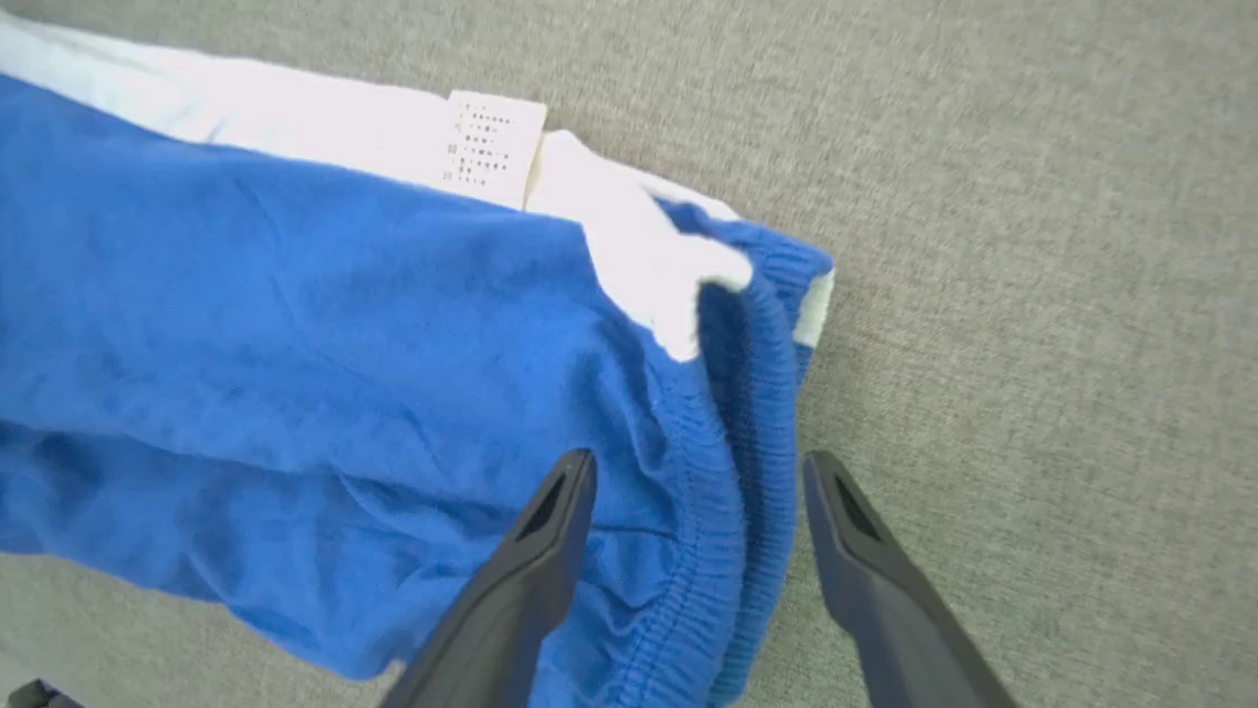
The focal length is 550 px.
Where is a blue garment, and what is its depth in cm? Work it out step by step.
Pixel: (317, 346)
Edges: (327, 667), (416, 187)
Apparent size = √((416 - 327)² + (667 - 187)²) = 488 px
Actual size ≈ 12.0 cm
Depth = focal length × actual size / apparent size = 550 × 12.0 / 488 = 13.5 cm
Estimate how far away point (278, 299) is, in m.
0.127
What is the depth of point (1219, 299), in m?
0.134
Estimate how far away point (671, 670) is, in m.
0.104
